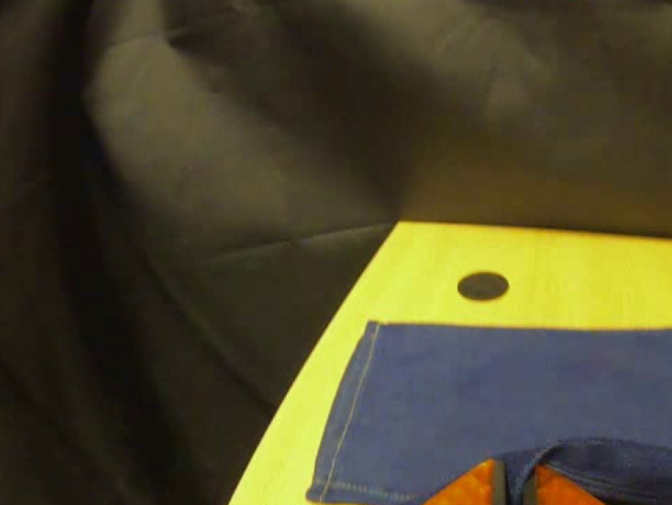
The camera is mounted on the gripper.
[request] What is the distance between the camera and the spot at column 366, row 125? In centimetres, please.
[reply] 52.2 centimetres or so.
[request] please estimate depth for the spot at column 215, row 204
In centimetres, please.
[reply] The spot at column 215, row 204 sits about 61.5 centimetres away.
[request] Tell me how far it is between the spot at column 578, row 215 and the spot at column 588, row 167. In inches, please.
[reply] About 3.1 inches, straight-line.
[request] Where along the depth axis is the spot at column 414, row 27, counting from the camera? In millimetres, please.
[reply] Estimated at 424 millimetres.
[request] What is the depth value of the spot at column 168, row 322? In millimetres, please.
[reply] Its depth is about 689 millimetres.
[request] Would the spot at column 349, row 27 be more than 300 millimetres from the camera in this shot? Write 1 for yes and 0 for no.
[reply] 1
